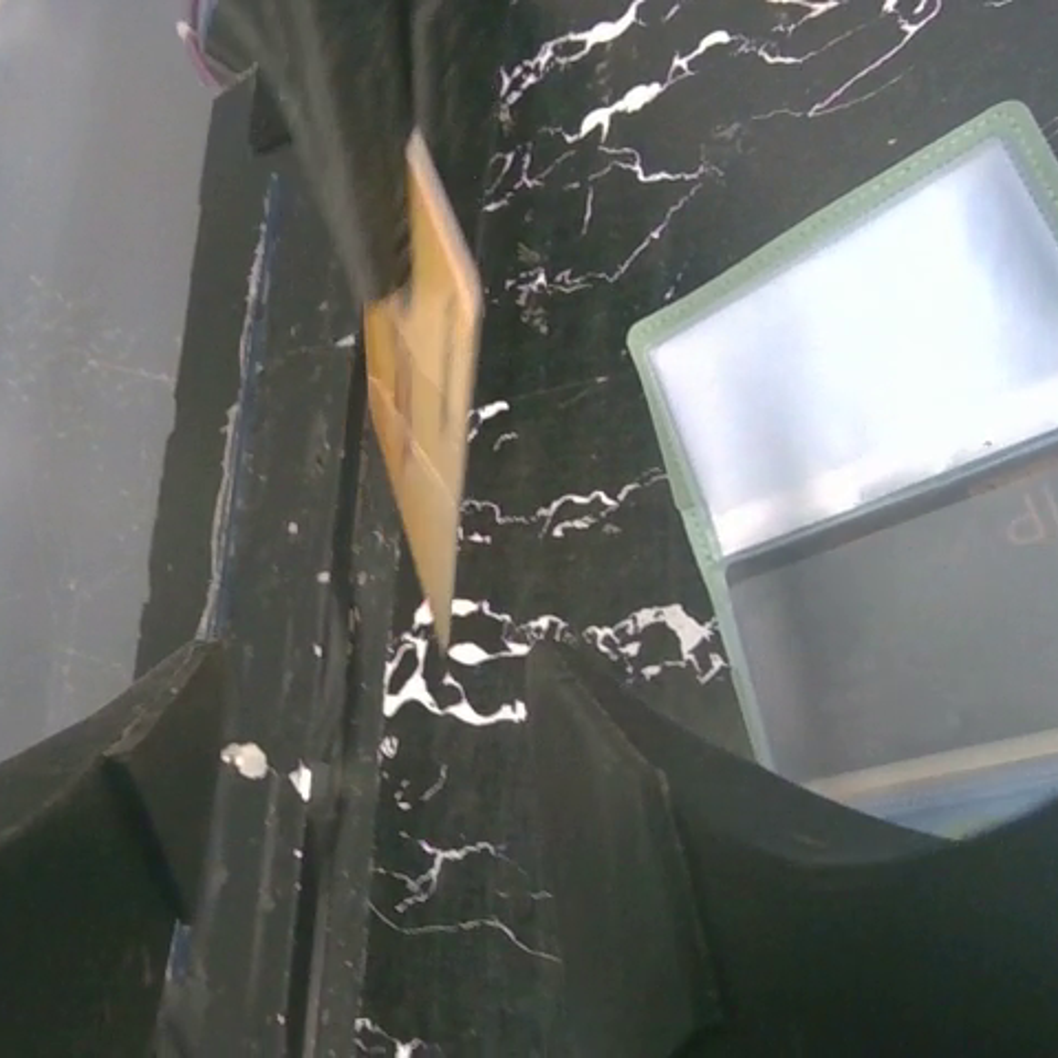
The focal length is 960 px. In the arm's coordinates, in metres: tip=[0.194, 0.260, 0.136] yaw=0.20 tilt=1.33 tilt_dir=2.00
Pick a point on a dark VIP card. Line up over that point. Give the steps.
Dark VIP card: pixel (995, 596)
Going straight down, the gripper lands at: (720, 745)
Error right in the image ≈ 0.067 m
Error up in the image ≈ 0.020 m
Image right, in the arm's axes = (cos(yaw), sin(yaw)) = (cos(0.20), sin(0.20)) = (0.980, 0.199)
Image up, in the arm's axes = (-sin(yaw), cos(yaw)) = (-0.199, 0.980)
Move = error right * image right + error up * image up = 0.067 * (0.980, 0.199) + 0.020 * (-0.199, 0.980) = (0.062, 0.033) m
Goal = tip + move = (0.194, 0.260) + (0.062, 0.033) = (0.256, 0.293) m
Distance to move = sqrt(0.062^2 + 0.033^2) = 0.070 m
Lined up to begin with (within 0.02 m)? 0.070 >= 0.02, so no
